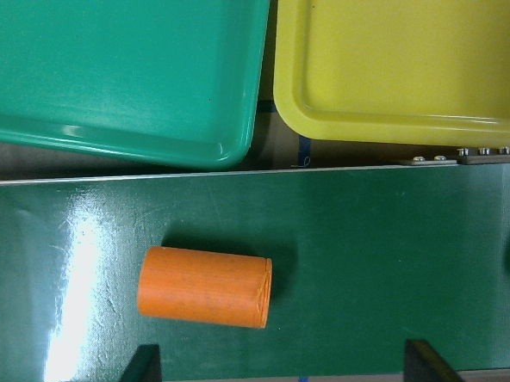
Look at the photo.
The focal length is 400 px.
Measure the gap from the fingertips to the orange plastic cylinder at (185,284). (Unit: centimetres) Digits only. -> 10.5
